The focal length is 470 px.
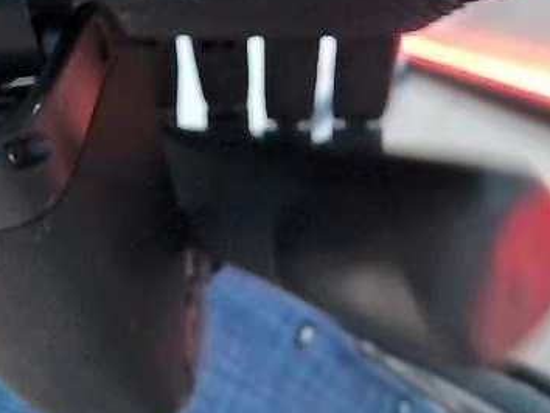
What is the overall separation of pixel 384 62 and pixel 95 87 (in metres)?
0.07

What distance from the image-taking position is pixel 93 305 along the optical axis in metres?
0.07

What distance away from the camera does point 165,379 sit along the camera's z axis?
0.09 metres

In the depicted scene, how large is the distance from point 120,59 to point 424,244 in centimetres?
5.1

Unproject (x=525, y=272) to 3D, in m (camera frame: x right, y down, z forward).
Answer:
(0.037, 0.010, 0.074)

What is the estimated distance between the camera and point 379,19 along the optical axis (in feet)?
0.25

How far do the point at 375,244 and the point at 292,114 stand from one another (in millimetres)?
57

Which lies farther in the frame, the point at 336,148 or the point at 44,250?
the point at 336,148

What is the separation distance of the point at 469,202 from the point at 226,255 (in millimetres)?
43

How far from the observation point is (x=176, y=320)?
86 mm

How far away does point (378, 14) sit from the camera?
0.07 m

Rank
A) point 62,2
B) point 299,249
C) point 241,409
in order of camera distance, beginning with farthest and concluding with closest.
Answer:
point 241,409
point 299,249
point 62,2

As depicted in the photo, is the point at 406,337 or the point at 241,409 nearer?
the point at 406,337

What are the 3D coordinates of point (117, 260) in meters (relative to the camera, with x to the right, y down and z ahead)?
(-0.024, 0.008, 0.070)

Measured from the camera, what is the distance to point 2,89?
0.187 feet

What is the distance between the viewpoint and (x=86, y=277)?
67 millimetres

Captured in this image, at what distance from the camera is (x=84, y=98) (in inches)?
2.35

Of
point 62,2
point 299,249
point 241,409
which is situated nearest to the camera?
point 62,2

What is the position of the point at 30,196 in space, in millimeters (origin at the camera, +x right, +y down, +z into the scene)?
(-31, -1, 56)

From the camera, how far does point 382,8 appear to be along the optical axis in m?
0.07

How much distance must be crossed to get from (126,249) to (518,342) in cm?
6.1

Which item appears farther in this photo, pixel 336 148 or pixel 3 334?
pixel 336 148

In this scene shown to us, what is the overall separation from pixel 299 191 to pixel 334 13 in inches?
1.19
